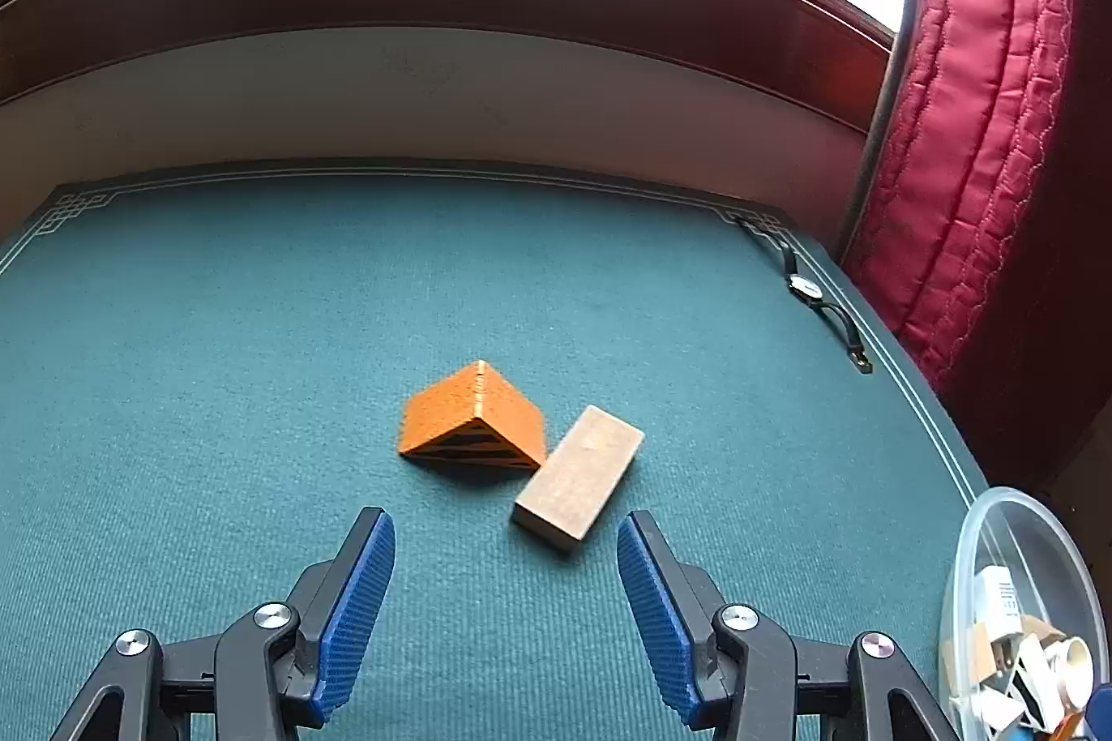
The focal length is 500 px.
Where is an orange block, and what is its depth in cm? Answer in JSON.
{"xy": [472, 415], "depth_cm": 17.4}
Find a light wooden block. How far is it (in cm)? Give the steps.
Position in the image: (571, 489)
Opposite edges: (547, 457), (610, 496)
Size in pixels = sqrt((610 - 547)^2 + (496 - 457)^2) = 74 px
Actual size: about 2.7 cm
Distance from the camera = focal length * actual size / size in pixels = 500 * 2.7 / 74 = 18.2 cm
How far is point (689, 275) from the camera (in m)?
0.32
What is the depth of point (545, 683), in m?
0.14
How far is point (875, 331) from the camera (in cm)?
31.8
